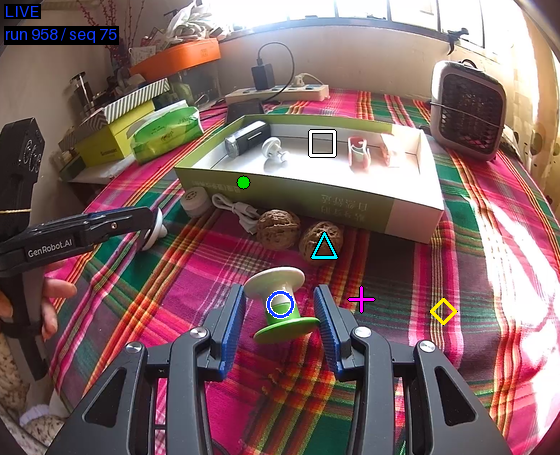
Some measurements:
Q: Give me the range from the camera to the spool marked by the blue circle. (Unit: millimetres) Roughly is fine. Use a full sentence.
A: Along the camera's viewing axis, the spool marked by the blue circle is 101 mm out.
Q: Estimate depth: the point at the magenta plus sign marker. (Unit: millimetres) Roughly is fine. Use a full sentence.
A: The point at the magenta plus sign marker appears at a camera distance of 126 mm.
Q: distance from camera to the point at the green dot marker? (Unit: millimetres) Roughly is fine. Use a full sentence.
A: The camera is separated from the point at the green dot marker by 177 mm.
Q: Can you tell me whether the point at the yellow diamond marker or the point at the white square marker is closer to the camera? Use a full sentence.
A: Out of the point at the yellow diamond marker and the point at the white square marker, closest to the camera is the point at the yellow diamond marker.
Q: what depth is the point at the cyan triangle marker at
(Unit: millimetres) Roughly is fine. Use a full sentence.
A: The depth at the point at the cyan triangle marker is 133 mm.
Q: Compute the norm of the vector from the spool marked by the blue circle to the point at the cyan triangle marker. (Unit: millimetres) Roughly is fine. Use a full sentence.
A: The estimated distance from the point at the cyan triangle marker to the spool marked by the blue circle is 49 mm.
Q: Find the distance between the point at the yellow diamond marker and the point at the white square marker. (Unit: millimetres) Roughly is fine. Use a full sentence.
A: Taking depth into account, the point at the yellow diamond marker and the point at the white square marker are 231 mm apart.
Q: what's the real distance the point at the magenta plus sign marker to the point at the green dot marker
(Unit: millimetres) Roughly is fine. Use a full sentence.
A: The real-world distance between the point at the magenta plus sign marker and the point at the green dot marker is approximately 125 mm.
